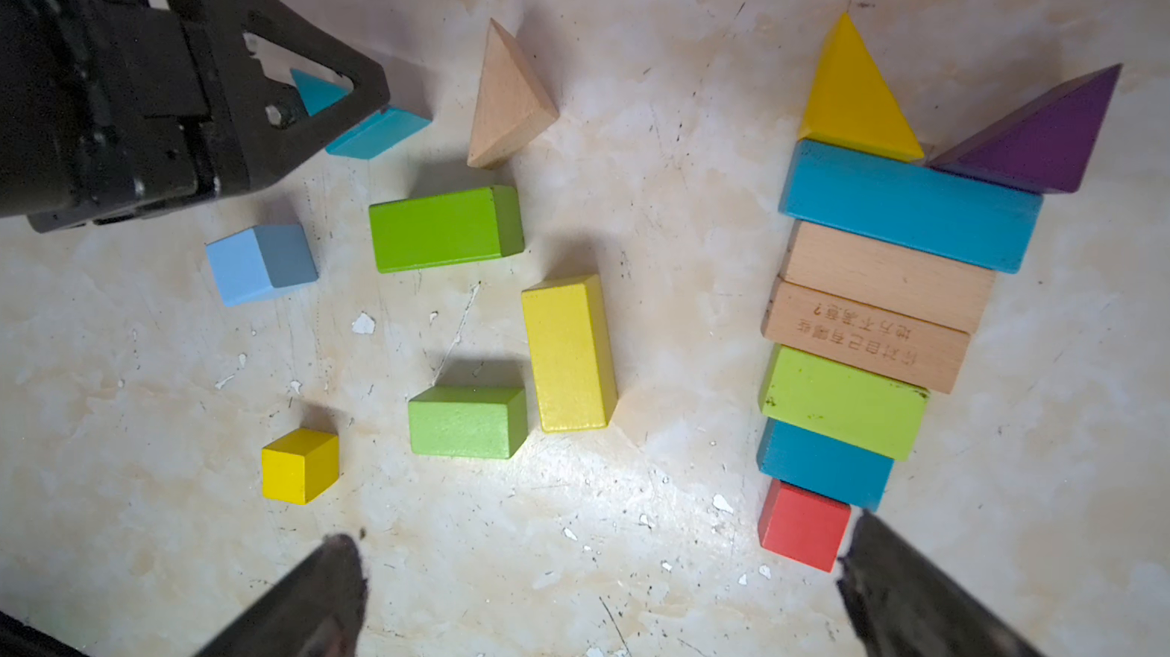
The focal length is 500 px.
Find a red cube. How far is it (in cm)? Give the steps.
Position in the image: (804, 520)
Endpoints: (791, 557), (813, 493)
Size in the image = √((813 − 791)² + (557 − 493)²) = 68 px
True size ≈ 2.9 cm
Distance from the camera = focal length × true size ÷ size in the image = 500 × 2.9 ÷ 68 = 21.3 cm
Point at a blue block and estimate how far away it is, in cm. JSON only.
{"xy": [913, 206], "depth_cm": 19.7}
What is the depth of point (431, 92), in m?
0.246
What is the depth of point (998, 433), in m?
0.213
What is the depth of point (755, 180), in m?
0.222
